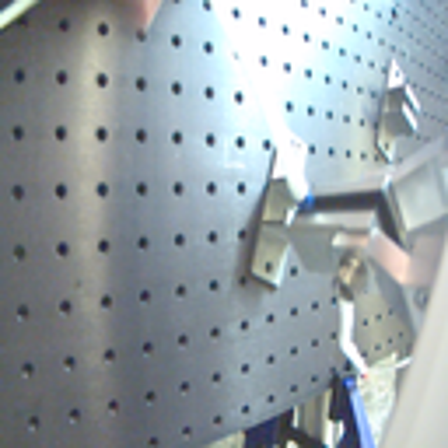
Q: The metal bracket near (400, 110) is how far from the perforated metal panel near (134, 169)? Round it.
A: Roughly 27 centimetres.
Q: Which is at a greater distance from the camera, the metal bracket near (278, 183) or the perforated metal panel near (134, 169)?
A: My answer is the metal bracket.
